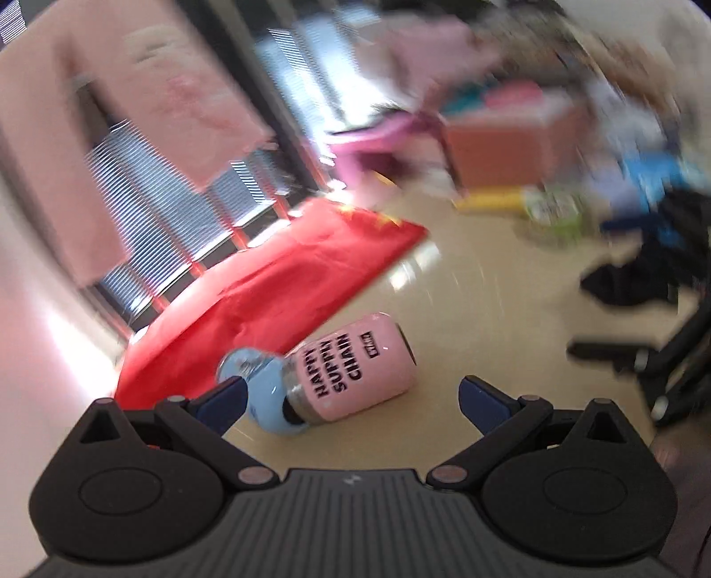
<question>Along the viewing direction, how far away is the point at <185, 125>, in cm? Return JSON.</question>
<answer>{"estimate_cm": 52.6}</answer>
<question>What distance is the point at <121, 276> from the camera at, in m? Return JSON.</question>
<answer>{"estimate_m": 0.685}</answer>
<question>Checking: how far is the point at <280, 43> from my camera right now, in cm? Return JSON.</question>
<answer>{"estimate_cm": 67.2}</answer>
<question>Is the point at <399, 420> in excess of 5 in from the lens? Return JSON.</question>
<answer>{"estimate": true}</answer>
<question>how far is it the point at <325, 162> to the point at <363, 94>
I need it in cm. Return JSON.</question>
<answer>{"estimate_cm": 21.6}</answer>
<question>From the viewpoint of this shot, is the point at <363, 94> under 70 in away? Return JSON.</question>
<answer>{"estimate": true}</answer>
